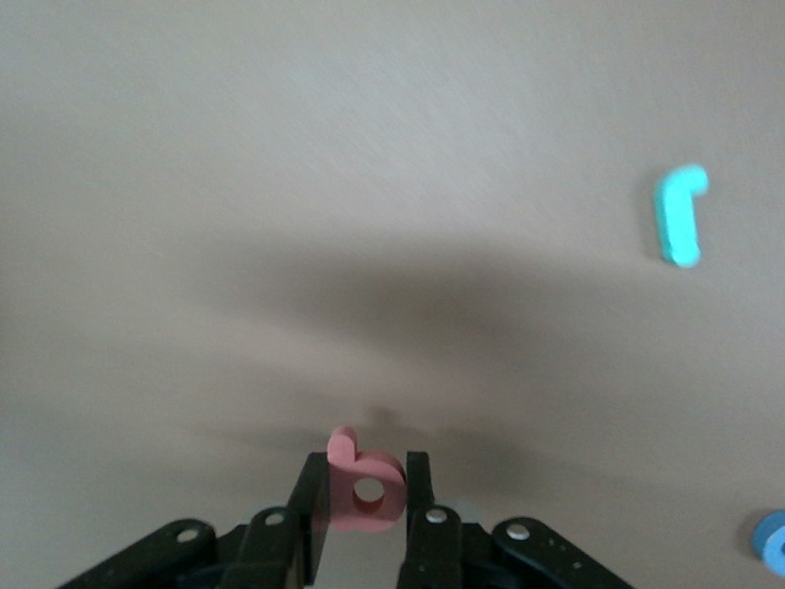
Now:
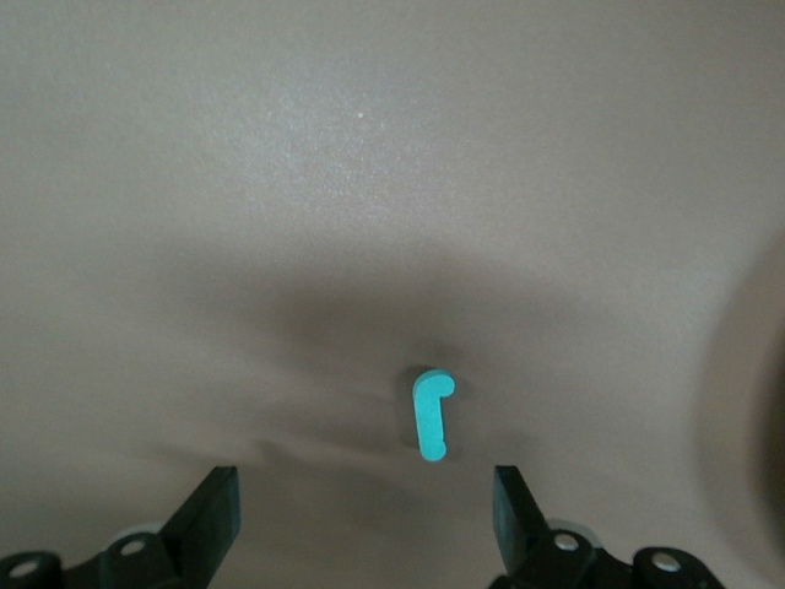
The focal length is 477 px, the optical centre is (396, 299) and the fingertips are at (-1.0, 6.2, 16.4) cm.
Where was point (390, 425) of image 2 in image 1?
[633, 238]
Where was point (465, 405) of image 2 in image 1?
[722, 199]
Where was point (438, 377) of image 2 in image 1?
[689, 172]
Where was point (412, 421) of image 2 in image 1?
[660, 226]
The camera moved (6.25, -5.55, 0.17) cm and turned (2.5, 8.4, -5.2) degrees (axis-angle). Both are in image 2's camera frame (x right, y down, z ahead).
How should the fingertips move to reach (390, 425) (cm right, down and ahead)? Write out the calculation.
Same point in image 1: (633, 238)
Lens distortion: small
Without the rotation = (633, 238) rotated by (-2.5, -8.4, 5.2) degrees = (554, 279)
Shift in x = 554 - 390 = 164 px
Pixels from centre = 554 - 396 = 158 px
Depth = (focal length × move right - pixels from centre × move ahead) / shift = (477 × 6.25 - 158 × 0.17) / 164 = (2981.25 - 26.86) / 164 = 2954.39 / 164 = 18.0 cm
Right of the camera = (x - centre x) × depth / focal length = (390 - 396) × 18.0 / 477 = -0.2 cm
Down from the camera = (y - centre y) × depth / focal length = (425 - 299) × 18.0 / 477 = 4.8 cm
From the fingertips = (right, down, depth) - fingertips = (-0.2, 4.8, 18.0) - (-1.0, 6.2, 16.4) = (0.8, -1.4, 1.6) cm
If I closed now, would that point be between the fingertips? no
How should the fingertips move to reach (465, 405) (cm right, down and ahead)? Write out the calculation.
Same point in image 1: (722, 199)
Lens distortion: small
Without the rotation = (722, 199) rotated by (-2.5, -8.4, 5.2) degrees = (632, 252)
Shift in x = 632 - 465 = 167 px
Pixels from centre = 632 - 396 = 236 px
Depth = (focal length × move right - pixels from centre × move ahead) / shift = (477 × 6.25 - 236 × 0.17) / 167 = (2981.25 - 40.12) / 167 = 2941.13 / 167 = 17.6 cm
Right of the camera = (x - centre x) × depth / focal length = (465 - 396) × 17.6 / 477 = 2.5 cm
Down from the camera = (y - centre y) × depth / focal length = (405 - 299) × 17.6 / 477 = 3.9 cm
From the fingertips = (right, down, depth) - fingertips = (2.5, 3.9, 17.6) - (-1.0, 6.2, 16.4) = (3.5, -2.3, 1.2) cm
If I closed now, would that point be between the fingertips? no
